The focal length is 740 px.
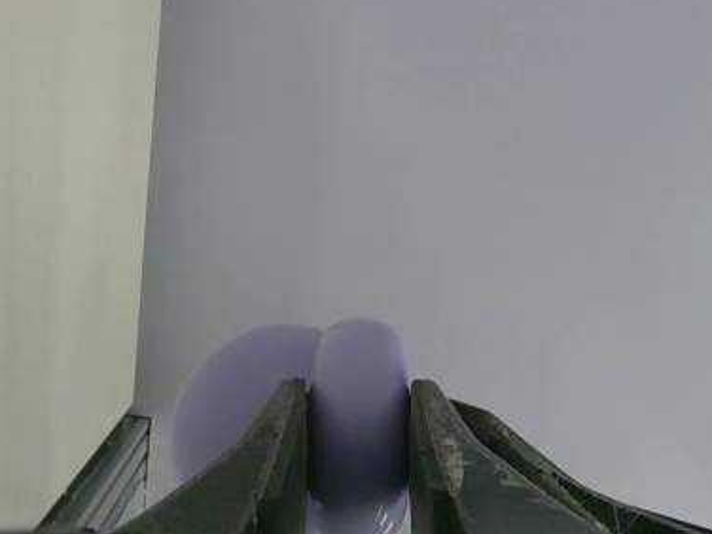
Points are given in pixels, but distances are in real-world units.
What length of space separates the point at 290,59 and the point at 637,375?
509mm

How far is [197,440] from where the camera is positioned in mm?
153

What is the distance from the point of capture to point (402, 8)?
751mm

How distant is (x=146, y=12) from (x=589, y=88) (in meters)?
0.44

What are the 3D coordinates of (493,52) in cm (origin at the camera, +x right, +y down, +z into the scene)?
(14.0, -21.9, 75.8)

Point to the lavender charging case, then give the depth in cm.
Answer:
(358, 464), 13.4 cm

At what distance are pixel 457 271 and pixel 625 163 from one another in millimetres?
210

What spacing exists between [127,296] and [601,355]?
1.658 feet

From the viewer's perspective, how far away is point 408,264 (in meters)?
0.80

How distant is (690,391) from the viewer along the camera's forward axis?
819mm

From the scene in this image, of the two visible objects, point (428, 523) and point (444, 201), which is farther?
point (444, 201)

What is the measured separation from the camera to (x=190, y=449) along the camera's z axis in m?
0.15

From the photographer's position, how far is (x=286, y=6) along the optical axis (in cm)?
75.1

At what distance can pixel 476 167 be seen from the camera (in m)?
0.78

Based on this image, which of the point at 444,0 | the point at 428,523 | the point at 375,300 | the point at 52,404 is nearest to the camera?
the point at 428,523

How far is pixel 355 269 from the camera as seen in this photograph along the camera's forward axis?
79.9 centimetres

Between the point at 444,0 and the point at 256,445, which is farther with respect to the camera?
the point at 444,0

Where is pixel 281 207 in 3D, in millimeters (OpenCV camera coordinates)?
(-79, -63, 788)
